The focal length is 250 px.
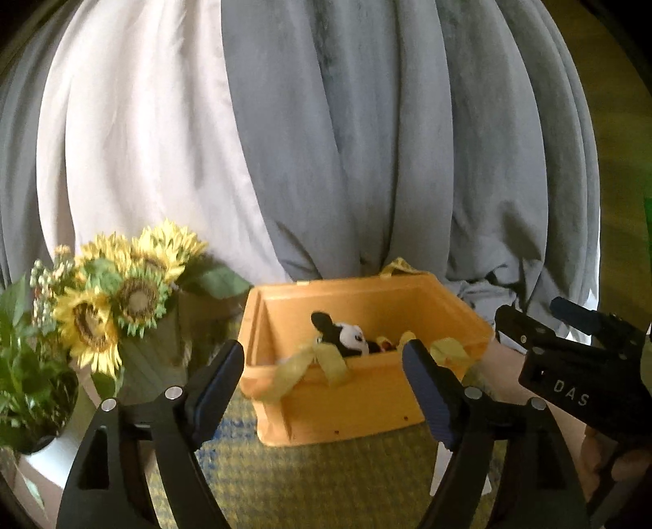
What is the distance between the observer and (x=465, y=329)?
0.901 ft

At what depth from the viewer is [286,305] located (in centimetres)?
37.4

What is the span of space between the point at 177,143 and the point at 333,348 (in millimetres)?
353

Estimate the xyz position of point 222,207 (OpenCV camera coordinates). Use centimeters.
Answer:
(-16.1, -11.1, 37.1)

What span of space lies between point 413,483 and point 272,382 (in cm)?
20.6

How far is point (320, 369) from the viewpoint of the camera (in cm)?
20.8

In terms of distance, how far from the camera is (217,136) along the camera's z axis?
34.4 centimetres

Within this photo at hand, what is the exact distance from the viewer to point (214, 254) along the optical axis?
0.382 meters

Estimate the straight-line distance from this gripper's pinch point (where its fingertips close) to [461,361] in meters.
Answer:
0.181

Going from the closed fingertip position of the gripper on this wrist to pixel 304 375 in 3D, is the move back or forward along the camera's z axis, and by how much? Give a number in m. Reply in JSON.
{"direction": "forward", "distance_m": 0.076}

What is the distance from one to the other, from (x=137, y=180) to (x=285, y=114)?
10.26 inches

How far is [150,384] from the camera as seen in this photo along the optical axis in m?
0.261

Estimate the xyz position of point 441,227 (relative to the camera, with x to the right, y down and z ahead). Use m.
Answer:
(0.198, -0.081, 0.378)

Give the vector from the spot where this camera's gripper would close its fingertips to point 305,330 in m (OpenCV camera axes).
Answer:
(-0.028, 0.052, 0.265)

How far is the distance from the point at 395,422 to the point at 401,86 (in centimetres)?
48.1

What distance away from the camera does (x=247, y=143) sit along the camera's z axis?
349 millimetres

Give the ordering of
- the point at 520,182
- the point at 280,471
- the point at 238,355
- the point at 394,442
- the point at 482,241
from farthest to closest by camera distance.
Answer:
the point at 482,241
the point at 520,182
the point at 394,442
the point at 280,471
the point at 238,355

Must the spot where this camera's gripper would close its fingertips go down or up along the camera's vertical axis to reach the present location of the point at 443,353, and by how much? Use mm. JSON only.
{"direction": "down", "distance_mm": 39}

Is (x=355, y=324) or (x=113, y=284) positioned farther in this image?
(x=355, y=324)

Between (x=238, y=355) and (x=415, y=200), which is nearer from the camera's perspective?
(x=238, y=355)

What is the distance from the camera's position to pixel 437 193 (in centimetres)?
34.4

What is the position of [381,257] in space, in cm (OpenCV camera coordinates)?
(10.1, -3.3, 42.6)

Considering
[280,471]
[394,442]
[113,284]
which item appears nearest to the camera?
[113,284]

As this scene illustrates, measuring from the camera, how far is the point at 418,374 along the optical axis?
0.287 ft

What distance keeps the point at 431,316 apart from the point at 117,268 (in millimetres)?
422

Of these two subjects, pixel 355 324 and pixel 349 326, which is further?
pixel 355 324

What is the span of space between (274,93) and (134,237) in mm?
310
